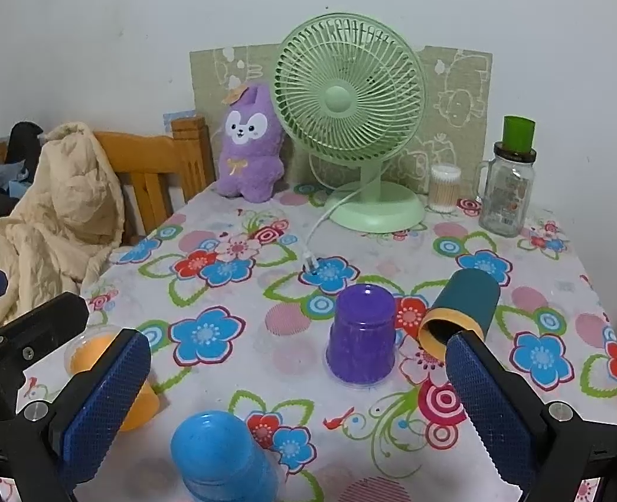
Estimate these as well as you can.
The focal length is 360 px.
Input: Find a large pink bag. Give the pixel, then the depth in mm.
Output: not in this picture
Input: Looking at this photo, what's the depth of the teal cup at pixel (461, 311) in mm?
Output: around 321 mm
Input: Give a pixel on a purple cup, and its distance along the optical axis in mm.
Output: (362, 336), 295 mm
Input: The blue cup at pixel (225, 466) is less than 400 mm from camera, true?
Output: yes
